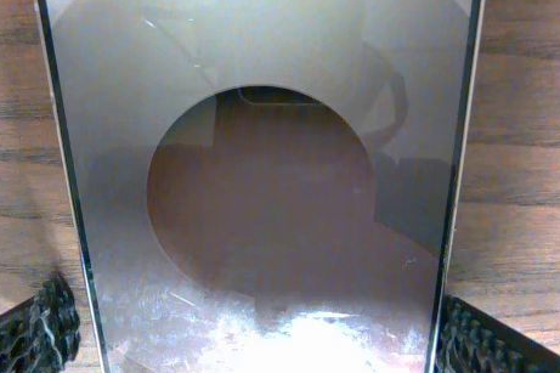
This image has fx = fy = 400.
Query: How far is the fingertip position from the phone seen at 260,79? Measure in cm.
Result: 5.7 cm
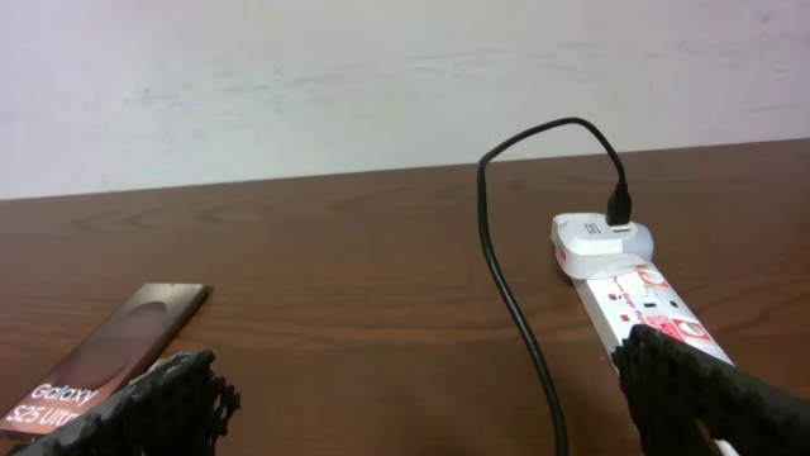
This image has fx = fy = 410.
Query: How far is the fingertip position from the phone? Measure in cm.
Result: 35.4 cm
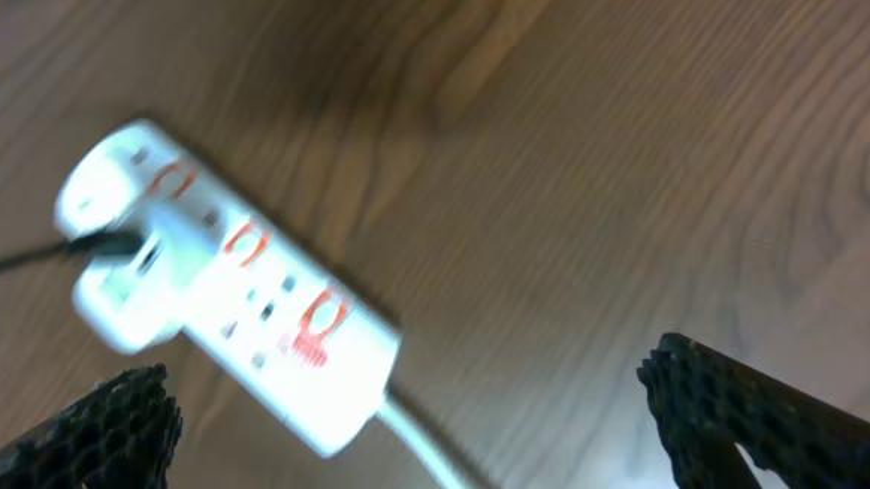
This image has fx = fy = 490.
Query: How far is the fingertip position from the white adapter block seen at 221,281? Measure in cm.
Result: 17.4 cm
